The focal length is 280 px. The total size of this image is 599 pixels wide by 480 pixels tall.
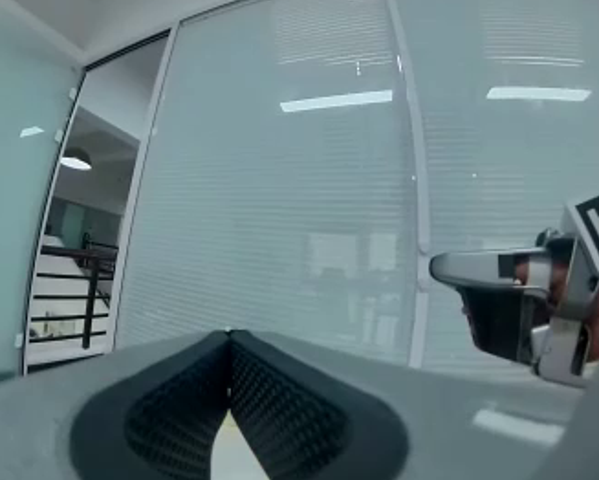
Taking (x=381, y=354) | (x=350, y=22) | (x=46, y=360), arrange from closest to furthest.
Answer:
(x=381, y=354) < (x=350, y=22) < (x=46, y=360)

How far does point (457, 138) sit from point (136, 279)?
126.1 centimetres

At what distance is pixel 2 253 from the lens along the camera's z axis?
105.3cm

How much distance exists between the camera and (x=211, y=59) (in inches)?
41.78

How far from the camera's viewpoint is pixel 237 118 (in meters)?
0.986

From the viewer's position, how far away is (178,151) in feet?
3.386

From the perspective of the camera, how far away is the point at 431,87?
0.837 metres

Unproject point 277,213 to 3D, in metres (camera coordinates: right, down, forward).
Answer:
(-0.070, -0.086, 0.908)

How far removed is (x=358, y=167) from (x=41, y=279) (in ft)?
7.482

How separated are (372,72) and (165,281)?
1.083m

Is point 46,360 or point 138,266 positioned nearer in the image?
point 138,266

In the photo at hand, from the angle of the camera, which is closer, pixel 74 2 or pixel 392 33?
pixel 392 33

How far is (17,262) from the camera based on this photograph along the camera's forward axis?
3.776ft

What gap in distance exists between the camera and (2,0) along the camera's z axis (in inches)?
25.78

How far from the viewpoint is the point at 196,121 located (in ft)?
3.377

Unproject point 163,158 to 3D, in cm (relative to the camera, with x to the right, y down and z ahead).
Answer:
(-57.2, -34.5, 104.6)

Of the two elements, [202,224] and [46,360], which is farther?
[46,360]

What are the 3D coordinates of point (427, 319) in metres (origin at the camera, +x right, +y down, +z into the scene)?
(0.357, 0.222, 0.770)

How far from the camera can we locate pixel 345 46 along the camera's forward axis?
0.919m

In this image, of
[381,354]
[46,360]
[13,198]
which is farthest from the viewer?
[46,360]

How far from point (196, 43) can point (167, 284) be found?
1180mm

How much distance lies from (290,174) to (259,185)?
0.115m

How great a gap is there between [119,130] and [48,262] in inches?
52.00
